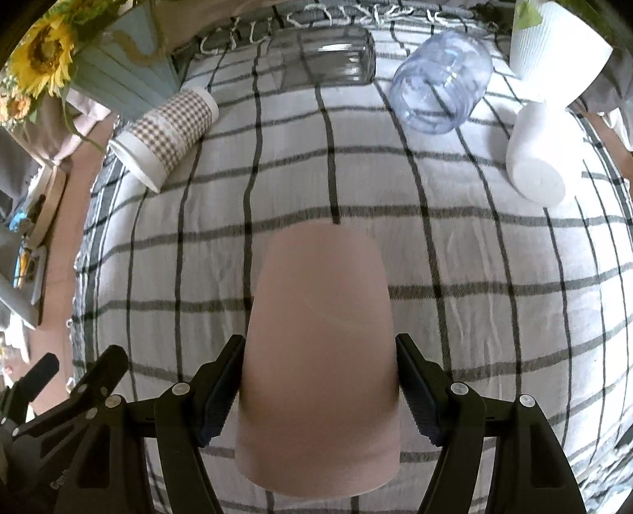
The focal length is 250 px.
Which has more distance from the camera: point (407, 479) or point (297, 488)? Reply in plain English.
Point (407, 479) lies farther out.
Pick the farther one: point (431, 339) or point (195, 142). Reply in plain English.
Point (195, 142) is more distant.
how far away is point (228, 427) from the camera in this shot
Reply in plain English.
About 13.2 centimetres.
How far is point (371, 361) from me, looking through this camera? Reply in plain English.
7.9 centimetres or so.
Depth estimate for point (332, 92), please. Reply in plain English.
The camera is 20.2 centimetres from point (332, 92).
